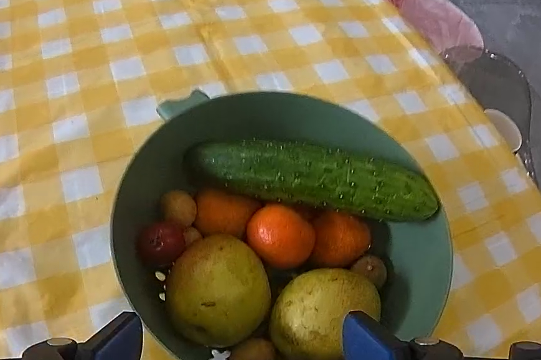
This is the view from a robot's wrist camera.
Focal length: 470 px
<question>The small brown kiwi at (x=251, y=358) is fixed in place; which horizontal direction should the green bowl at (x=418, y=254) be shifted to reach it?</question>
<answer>Left</answer>
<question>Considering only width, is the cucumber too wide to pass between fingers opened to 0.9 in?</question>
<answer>Yes</answer>
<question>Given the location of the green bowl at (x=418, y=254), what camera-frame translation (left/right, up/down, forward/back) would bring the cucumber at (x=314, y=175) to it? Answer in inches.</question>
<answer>Right: 2.8 in / down: 1.9 in / forward: 0.5 in</answer>
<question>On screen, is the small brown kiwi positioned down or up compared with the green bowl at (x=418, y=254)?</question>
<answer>Down</answer>
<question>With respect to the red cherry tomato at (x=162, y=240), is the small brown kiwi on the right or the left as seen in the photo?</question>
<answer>Right</answer>
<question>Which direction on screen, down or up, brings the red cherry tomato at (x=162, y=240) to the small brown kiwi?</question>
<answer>Down</answer>
